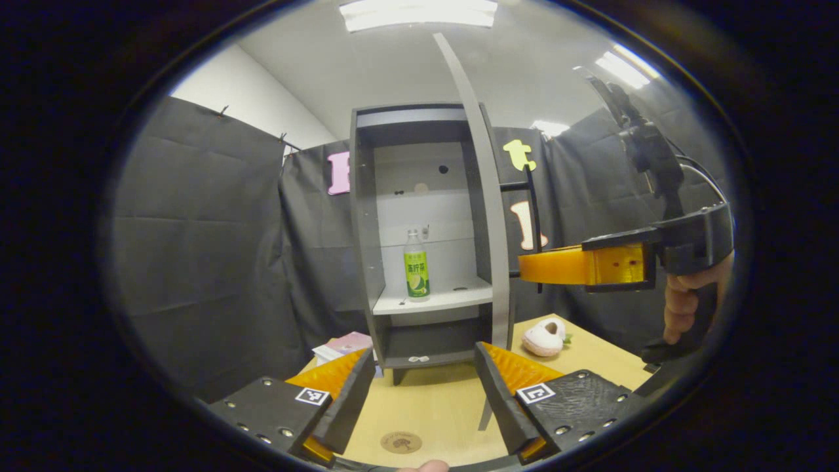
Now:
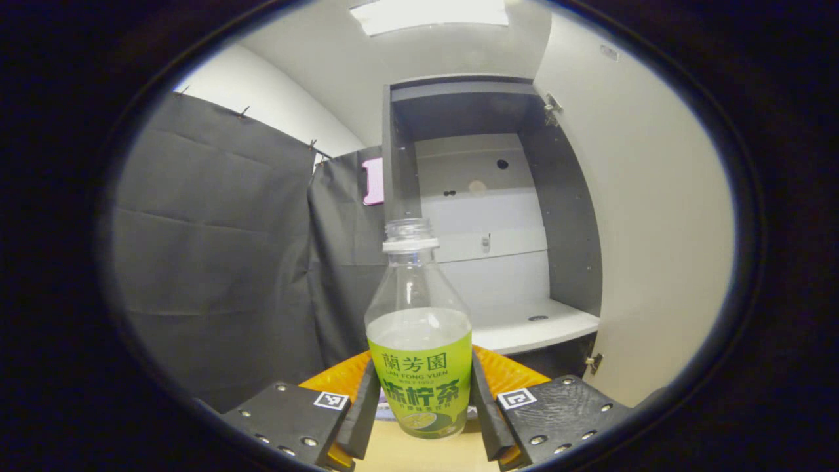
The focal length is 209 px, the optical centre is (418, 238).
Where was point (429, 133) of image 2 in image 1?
[386, 143]
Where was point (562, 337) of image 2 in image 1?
[475, 301]
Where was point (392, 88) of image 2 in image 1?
[358, 113]
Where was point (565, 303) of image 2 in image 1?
[482, 278]
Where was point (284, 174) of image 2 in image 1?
[258, 167]
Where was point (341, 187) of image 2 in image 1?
[308, 178]
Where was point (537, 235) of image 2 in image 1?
[466, 227]
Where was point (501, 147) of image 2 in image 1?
[443, 154]
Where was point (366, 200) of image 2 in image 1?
[330, 191]
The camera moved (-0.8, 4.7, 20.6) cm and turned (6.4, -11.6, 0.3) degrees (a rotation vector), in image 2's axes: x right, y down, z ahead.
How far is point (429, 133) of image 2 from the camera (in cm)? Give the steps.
In image 1: (386, 143)
Lens distortion: too large to triangulate
Estimated depth ≈ 62.3 cm
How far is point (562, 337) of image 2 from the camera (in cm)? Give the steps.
In image 1: (475, 301)
Lens distortion: too large to triangulate
Estimated depth ≈ 27.5 cm
